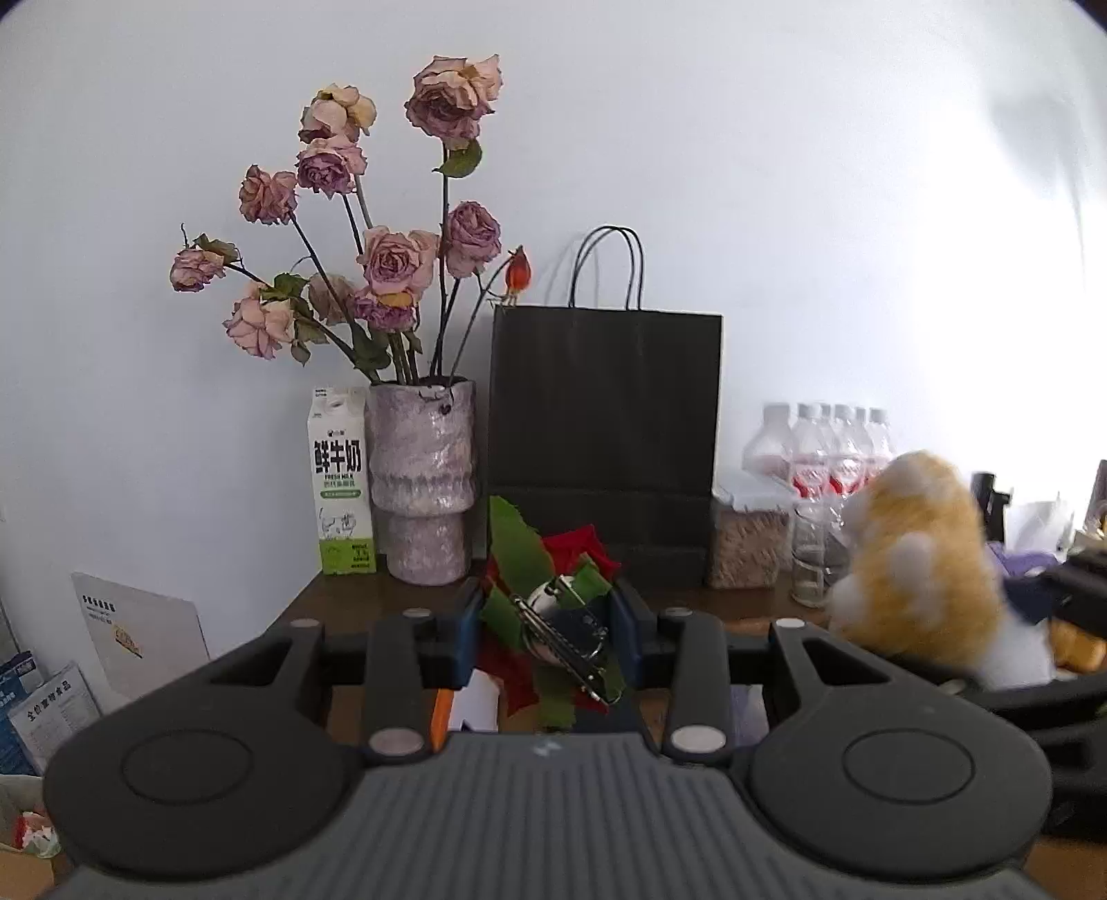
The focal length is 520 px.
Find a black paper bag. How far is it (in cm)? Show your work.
Pixel: (602, 444)
Edge pixels: (490, 399), (716, 411)
Apparent span = √((716 − 490)² + (411 − 399)²) = 226 px
True span ≈ 25.0 cm
Depth = focal length × true span / apparent span = 520 × 25.0 / 226 = 57.5 cm
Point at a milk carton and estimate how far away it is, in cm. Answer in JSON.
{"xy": [340, 485], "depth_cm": 59.9}
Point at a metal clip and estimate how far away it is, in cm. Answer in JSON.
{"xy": [554, 624], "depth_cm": 13.5}
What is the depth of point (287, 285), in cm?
48.3
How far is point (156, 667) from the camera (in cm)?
80.5
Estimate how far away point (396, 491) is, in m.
0.574
